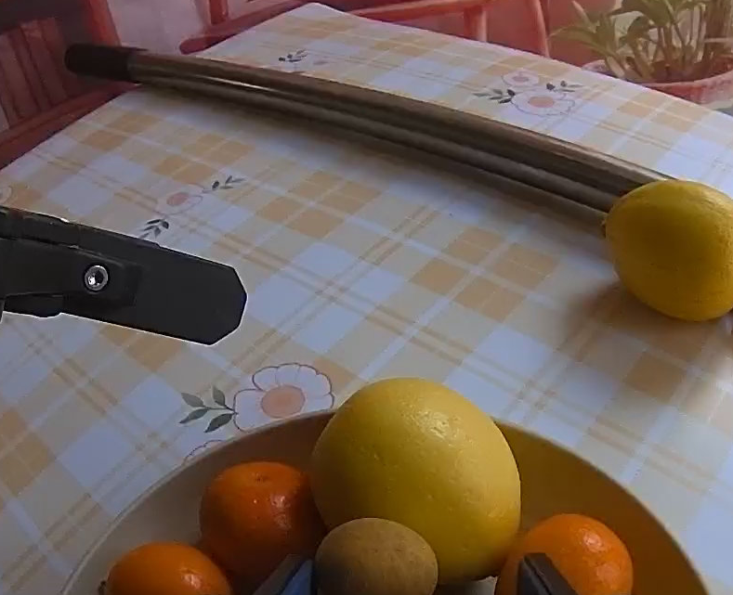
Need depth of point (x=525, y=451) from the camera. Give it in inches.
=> 7.9 inches
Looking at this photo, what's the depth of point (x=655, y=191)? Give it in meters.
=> 0.251 meters
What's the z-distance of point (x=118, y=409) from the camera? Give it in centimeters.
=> 27.4 centimeters
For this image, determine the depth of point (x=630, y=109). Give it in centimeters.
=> 41.3 centimeters
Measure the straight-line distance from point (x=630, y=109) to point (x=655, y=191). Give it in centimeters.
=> 19.0 centimeters
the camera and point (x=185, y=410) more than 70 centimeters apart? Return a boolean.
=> False
